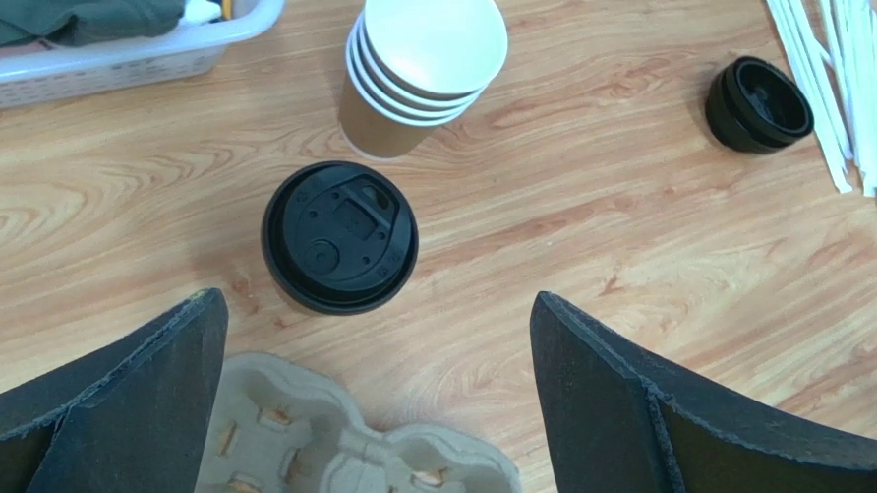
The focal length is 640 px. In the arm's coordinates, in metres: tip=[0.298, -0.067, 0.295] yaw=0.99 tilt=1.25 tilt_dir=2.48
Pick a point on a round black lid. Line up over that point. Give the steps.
Round black lid: at (338, 219)
Where the gripper would land: (277, 406)
Offset right in the picture: about 0.020 m
Offset up in the picture: about 0.093 m
Picture right, in the arm's axes = (cos(yaw), sin(yaw)) = (cos(0.99), sin(0.99)) = (0.549, 0.836)
Picture up, in the arm's axes = (-sin(yaw), cos(yaw)) = (-0.836, 0.549)
Move = offset right * picture right + offset up * picture up = 0.020 * (0.549, 0.836) + 0.093 * (-0.836, 0.549) = (-0.067, 0.068) m
Goal = tip + move = (0.298, -0.067) + (-0.067, 0.068) = (0.231, 0.001) m
Length of the move = sqrt((-0.067)^2 + 0.068^2) = 0.095 m
Already lined up (within 0.02 m)? 0.095 >= 0.02, so no
